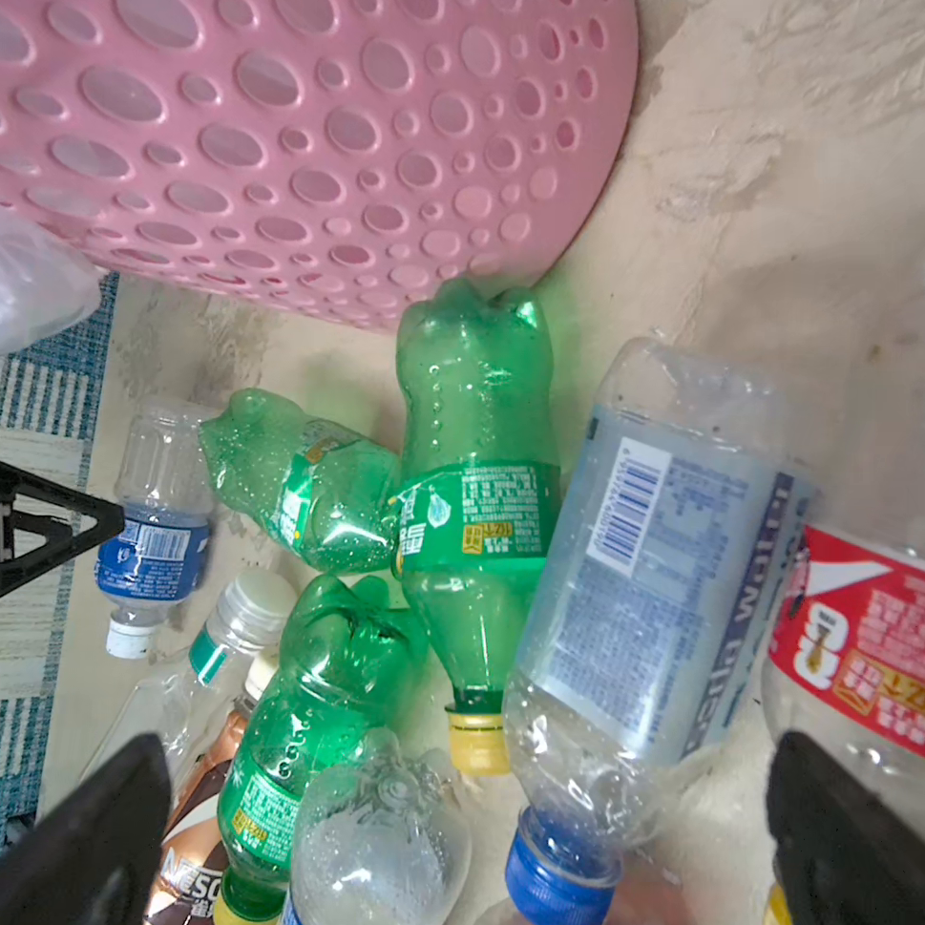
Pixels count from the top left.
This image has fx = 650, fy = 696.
<question>If the hand sits mid-frame, which side of it, left or right, has less room to spare because of the pale-labelled bottle at column 654, row 576?</question>
<answer>Right</answer>
<question>Hand placement for shoving the pale-labelled bottle at column 654, row 576 away from the gripper: left or right side of it, from the camera's view?</question>
<answer>Left</answer>
